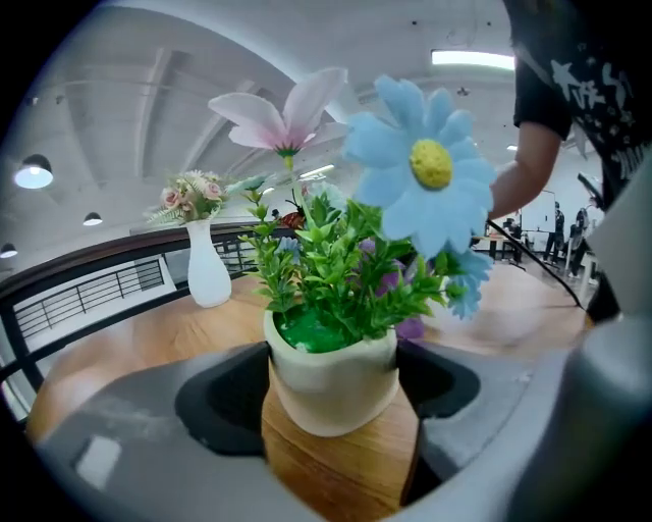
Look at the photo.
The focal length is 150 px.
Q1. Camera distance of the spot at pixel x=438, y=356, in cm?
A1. 6.3 centimeters, roughly.

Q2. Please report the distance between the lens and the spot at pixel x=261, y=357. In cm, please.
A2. 8.3 centimeters or so.

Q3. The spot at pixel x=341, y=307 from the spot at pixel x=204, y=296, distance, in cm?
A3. Close to 35.0 centimeters.

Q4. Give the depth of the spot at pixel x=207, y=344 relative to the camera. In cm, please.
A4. Somewhere near 18.1 centimeters.

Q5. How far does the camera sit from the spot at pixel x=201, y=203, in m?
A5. 0.246 meters or so.

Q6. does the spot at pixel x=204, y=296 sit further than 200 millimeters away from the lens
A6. yep

